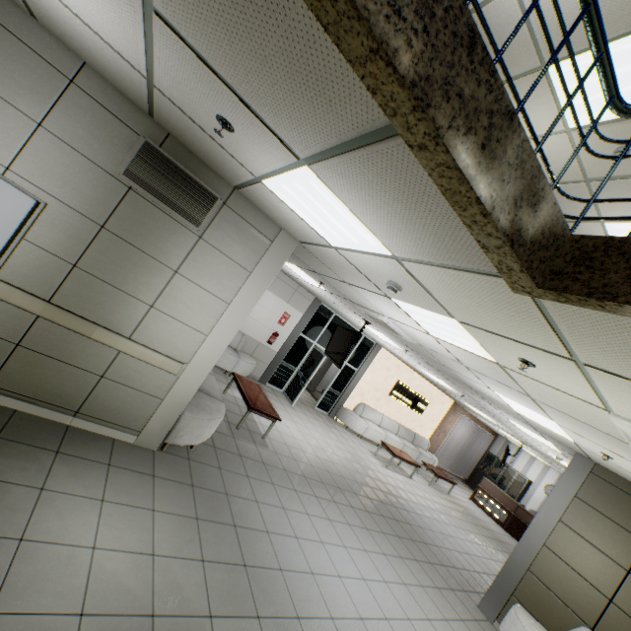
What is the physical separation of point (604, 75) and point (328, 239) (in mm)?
2102

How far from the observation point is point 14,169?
2.85 m

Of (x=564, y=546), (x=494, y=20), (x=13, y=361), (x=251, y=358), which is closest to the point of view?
(x=13, y=361)

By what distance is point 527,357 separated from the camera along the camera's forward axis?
2.68m

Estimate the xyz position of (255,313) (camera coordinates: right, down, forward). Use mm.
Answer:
(-1806, -75, 9555)

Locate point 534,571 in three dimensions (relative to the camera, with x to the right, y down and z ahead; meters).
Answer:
(3.72, 4.33, 5.34)

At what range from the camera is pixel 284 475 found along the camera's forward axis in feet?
18.4

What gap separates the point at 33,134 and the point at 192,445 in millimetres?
4013

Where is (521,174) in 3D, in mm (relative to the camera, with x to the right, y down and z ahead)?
(779, -536, 1196)

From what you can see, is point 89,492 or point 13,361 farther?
point 13,361

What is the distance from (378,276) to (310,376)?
7206mm

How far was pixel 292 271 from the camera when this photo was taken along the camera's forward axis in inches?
305

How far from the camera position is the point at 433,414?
1463 centimetres

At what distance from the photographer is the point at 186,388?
4.05 meters

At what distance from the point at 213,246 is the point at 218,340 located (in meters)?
1.18

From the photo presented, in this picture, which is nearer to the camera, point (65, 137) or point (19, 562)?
point (19, 562)

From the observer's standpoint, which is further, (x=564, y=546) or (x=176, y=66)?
(x=564, y=546)

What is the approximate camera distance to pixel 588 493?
5.36m

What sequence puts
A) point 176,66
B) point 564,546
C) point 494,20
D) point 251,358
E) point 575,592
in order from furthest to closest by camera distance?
point 251,358 > point 564,546 > point 575,592 > point 494,20 > point 176,66

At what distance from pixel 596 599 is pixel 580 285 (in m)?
6.37

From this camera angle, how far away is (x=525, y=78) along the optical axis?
4.20m

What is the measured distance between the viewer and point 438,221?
1.62m

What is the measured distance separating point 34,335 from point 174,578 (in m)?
2.70
